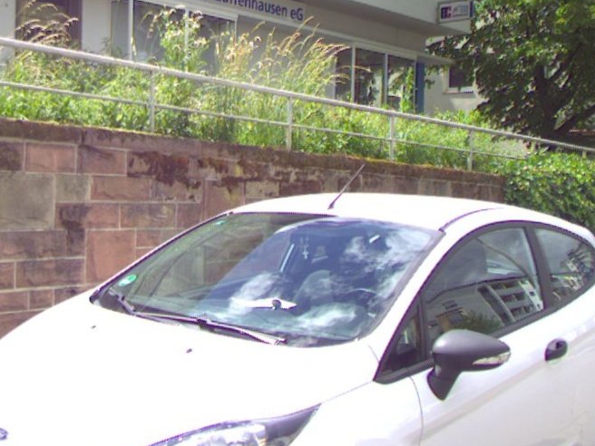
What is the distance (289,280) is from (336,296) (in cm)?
31

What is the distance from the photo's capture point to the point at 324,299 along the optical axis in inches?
194

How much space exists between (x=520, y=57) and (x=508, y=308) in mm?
21668

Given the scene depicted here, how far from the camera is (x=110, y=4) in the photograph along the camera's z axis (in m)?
13.3

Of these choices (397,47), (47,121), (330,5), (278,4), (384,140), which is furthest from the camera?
(397,47)

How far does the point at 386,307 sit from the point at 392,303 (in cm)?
4

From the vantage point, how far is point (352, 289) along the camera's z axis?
4.84 meters

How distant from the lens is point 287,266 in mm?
5120

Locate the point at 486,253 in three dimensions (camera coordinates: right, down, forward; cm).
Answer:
(81, 12, 433)

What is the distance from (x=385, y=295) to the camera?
5.56m

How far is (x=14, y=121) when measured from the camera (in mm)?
4689

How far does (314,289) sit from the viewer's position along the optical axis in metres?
4.93

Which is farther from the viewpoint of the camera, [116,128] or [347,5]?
[347,5]

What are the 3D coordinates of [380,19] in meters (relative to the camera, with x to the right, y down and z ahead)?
(1.65, -4.13, 19.72)

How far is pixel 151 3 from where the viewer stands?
1382 cm

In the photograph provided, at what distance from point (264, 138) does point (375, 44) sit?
1210 centimetres

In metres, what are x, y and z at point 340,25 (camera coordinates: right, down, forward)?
(0.80, -3.80, 18.58)

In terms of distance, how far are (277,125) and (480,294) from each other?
127 inches

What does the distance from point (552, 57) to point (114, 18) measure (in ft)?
56.8

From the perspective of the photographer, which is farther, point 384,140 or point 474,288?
point 384,140

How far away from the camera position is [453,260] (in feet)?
14.4

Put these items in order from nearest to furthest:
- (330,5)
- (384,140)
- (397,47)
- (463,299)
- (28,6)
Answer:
(463,299), (384,140), (28,6), (330,5), (397,47)
